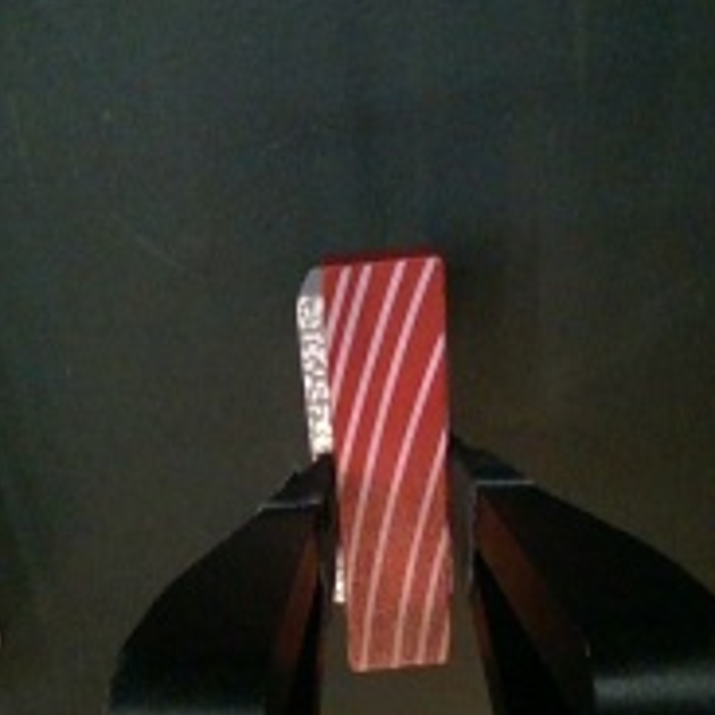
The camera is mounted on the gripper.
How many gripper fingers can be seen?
Two
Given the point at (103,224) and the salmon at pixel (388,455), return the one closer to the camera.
The salmon at pixel (388,455), it seems.
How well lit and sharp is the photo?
Dim and rather blurry
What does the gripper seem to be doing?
Grasping a small striped object
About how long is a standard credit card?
About 8.6 centimetres
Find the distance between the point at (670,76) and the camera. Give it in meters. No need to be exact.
0.15 m, roughly.
